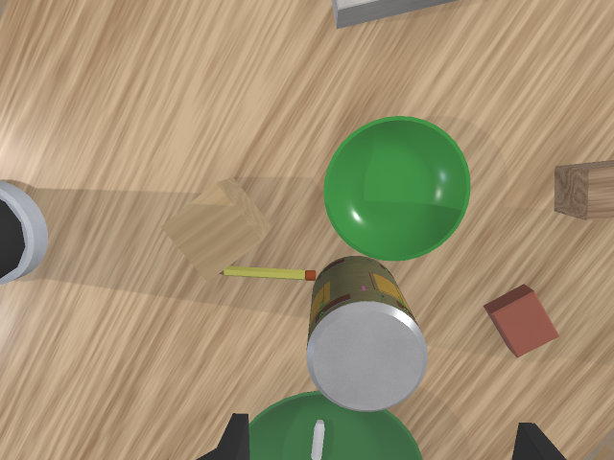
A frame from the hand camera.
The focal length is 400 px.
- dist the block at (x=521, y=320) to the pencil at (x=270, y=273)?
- 210 millimetres
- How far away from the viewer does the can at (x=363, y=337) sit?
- 235 millimetres
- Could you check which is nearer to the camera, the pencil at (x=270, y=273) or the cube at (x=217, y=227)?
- the cube
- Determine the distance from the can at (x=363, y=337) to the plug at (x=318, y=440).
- 182 millimetres
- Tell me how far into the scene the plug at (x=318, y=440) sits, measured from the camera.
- 362 millimetres
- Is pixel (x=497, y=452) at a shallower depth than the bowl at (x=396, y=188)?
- no
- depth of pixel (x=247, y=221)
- 283 millimetres
